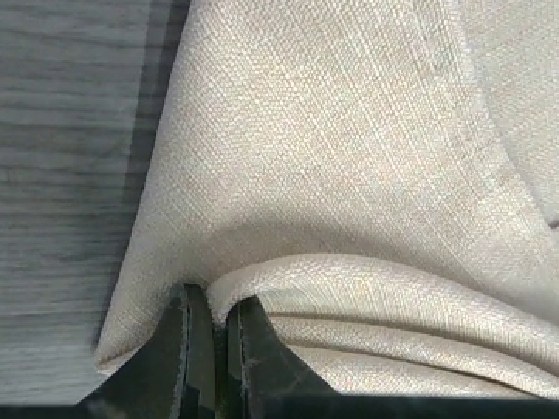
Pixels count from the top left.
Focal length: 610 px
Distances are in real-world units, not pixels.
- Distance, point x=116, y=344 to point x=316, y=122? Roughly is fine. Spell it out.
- three inches
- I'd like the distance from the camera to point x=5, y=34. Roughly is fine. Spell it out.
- five inches
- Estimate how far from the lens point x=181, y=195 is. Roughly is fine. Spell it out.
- five inches
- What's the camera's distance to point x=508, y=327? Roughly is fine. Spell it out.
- seven inches
